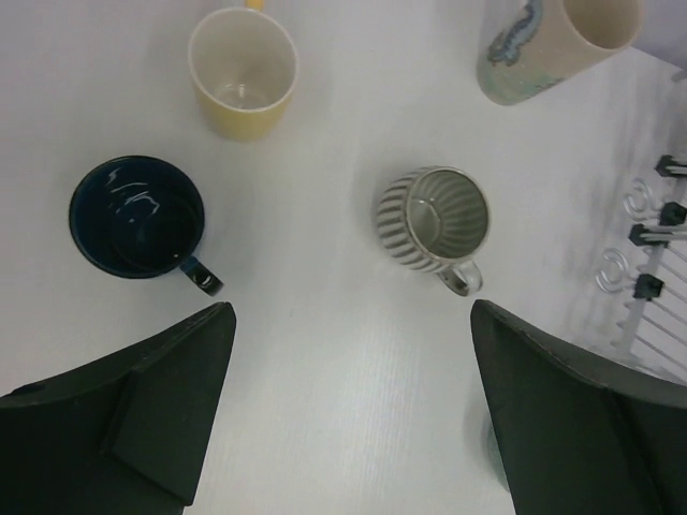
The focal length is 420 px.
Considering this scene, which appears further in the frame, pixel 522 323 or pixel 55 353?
pixel 55 353

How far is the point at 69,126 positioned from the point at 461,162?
0.388 meters

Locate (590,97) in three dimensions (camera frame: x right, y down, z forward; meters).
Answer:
(0.310, -0.207, 0.532)

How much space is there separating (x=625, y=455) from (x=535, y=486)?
1.56 inches

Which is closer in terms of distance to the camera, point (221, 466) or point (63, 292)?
point (63, 292)

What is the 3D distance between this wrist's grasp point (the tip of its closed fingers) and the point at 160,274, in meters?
0.201

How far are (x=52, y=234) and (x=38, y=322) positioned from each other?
0.246ft

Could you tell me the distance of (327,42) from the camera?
0.439 m

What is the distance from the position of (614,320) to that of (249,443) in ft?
1.482

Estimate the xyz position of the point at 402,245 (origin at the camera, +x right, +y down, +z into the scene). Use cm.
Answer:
(4.8, -1.2, 38.4)

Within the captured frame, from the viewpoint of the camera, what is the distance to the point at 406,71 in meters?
0.461

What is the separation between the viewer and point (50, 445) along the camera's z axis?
6.1 cm

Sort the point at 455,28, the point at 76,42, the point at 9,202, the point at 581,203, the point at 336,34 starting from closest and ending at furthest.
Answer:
the point at 9,202
the point at 76,42
the point at 336,34
the point at 455,28
the point at 581,203

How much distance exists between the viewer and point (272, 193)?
0.410 metres

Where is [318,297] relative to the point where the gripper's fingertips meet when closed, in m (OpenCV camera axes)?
(-0.031, 0.020, 0.266)

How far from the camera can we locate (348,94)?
0.440 m

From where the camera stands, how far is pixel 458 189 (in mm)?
399

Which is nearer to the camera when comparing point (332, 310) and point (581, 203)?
point (332, 310)

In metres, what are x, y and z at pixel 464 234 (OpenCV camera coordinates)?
(0.113, -0.023, 0.410)

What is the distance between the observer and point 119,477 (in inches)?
3.06

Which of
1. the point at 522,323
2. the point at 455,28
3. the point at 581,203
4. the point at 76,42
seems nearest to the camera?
the point at 522,323

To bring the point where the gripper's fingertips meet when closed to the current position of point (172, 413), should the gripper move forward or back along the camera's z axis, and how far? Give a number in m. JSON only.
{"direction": "back", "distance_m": 0.050}

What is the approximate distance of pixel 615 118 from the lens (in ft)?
1.774

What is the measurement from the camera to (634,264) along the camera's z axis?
482mm

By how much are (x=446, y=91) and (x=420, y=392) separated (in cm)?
33.3

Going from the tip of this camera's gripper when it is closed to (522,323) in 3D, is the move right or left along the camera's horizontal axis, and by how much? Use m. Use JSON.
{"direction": "right", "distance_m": 0.047}

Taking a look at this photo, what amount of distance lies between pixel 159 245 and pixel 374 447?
0.285 meters
